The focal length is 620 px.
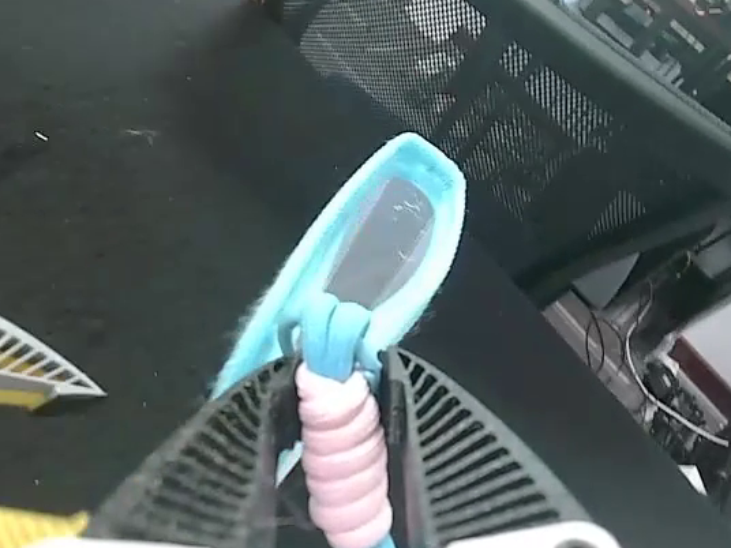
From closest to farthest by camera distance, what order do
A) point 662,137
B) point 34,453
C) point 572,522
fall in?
point 572,522 → point 34,453 → point 662,137

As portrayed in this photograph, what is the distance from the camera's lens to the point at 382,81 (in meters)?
0.567

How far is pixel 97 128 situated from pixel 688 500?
1.632ft

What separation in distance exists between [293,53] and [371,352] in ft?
1.618

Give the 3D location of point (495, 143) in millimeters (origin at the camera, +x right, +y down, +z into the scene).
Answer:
(112, -112, 526)

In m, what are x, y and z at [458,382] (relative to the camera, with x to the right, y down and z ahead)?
(0.065, 0.075, 0.430)

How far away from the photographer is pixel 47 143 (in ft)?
1.341

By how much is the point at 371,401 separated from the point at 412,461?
0.027 meters

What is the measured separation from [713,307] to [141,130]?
4.165 ft

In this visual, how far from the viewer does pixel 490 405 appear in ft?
1.407

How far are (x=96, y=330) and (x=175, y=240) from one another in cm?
7.9

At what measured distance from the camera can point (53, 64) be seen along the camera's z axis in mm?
447

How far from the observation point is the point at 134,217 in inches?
15.86

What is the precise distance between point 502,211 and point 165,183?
29.7 centimetres

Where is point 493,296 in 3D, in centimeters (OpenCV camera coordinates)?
(10.2, 1.8, 48.9)

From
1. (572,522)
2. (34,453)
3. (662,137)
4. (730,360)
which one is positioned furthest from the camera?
(730,360)

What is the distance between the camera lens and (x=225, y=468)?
93mm

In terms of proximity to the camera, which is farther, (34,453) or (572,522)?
(34,453)

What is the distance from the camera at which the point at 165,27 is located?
1.695 ft

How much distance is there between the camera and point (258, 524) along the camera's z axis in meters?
0.088

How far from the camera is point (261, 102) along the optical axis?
511 mm

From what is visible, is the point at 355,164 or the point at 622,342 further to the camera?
the point at 622,342

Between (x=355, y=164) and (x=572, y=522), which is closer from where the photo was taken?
(x=572, y=522)
